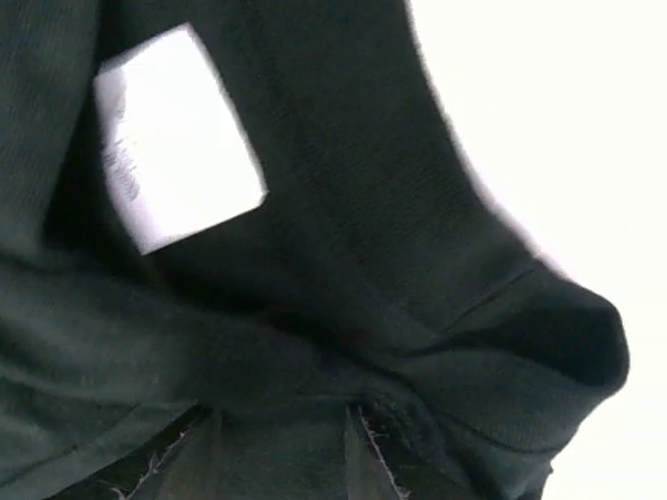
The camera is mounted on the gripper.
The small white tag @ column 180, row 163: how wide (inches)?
approx. 1.0 inches
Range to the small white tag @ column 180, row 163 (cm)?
approx. 10.7 centimeters
